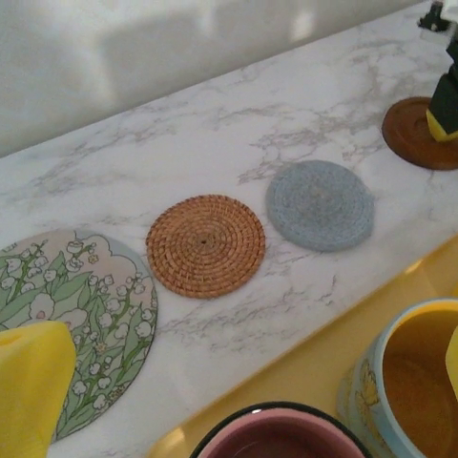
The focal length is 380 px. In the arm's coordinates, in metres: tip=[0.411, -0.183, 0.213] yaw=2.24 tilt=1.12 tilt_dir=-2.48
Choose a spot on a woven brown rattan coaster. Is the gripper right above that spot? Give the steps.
Woven brown rattan coaster: pixel (207, 244)
Spot straight below the gripper: (258, 401)
Gap right in the image ≈ -0.048 m
Gap up in the image ≈ 0.149 m
Image right, in the arm's axes = (cos(yaw), sin(yaw)) = (cos(2.24), sin(2.24)) = (-0.620, 0.784)
Image up, in the arm's axes = (-sin(yaw), cos(yaw)) = (-0.784, -0.620)
Move = gap right × image right + gap up × image up = -0.048 × (-0.620, 0.784) + 0.149 × (-0.784, -0.620) = (-0.087, -0.130) m
New position = tip + move = (0.411, -0.183) + (-0.087, -0.130) = (0.324, -0.313) m
Length of the move = √((-0.087)² + (-0.130)²) = 0.156 m
Lined up (within 0.02 m)? 0.156 ≥ 0.02, so no
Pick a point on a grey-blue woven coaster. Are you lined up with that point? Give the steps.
Grey-blue woven coaster: pixel (322, 204)
Spot straight below the gripper: (258, 401)
Gap right in the image ≈ 0.059 m
Gap up in the image ≈ 0.196 m
Image right, in the arm's axes = (cos(yaw), sin(yaw)) = (cos(2.24), sin(2.24)) = (-0.620, 0.784)
Image up, in the arm's axes = (-sin(yaw), cos(yaw)) = (-0.784, -0.620)
Move = gap right × image right + gap up × image up = 0.059 × (-0.620, 0.784) + 0.196 × (-0.784, -0.620) = (-0.190, -0.075) m
New position = tip + move = (0.411, -0.183) + (-0.190, -0.075) = (0.221, -0.258) m
Length of the move = √((-0.190)² + (-0.075)²) = 0.204 m
Lined up (within 0.02 m)? 0.204 ≥ 0.02, so no
